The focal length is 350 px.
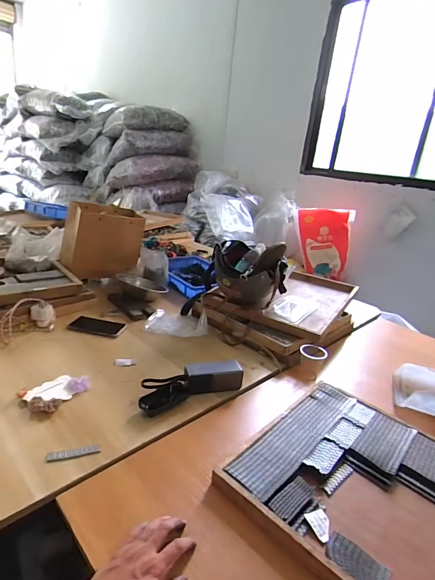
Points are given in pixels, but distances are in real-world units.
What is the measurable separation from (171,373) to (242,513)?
38.5 centimetres

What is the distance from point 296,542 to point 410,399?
1.587 ft

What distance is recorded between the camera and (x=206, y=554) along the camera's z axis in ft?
1.551

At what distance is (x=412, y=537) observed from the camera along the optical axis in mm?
521

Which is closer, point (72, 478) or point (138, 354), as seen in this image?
point (72, 478)

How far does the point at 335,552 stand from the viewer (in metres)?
0.471

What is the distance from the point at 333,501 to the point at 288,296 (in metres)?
0.746

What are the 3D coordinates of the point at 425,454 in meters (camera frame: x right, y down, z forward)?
(0.387, 0.306, 0.650)

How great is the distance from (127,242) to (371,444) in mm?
1035

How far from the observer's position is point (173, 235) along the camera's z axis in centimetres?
209.0

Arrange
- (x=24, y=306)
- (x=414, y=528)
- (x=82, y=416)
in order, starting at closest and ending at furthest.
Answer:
(x=414, y=528), (x=82, y=416), (x=24, y=306)

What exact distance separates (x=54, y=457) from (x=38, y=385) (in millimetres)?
202

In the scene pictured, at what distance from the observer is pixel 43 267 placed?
50.20 inches

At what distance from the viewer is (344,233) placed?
2.752 metres

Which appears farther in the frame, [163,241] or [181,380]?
[163,241]

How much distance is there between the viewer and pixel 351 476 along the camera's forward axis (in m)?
0.611

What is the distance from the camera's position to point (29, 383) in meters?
0.758

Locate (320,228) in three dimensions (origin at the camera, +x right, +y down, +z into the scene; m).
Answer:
(0.823, -0.495, 2.790)

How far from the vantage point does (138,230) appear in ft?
4.387

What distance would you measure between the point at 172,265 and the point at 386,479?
50.88 inches

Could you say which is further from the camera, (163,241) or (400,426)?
(163,241)

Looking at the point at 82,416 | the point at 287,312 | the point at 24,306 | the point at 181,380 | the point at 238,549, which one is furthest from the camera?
the point at 287,312

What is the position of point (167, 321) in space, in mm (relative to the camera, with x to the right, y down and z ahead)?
(-153, 97, 1077)
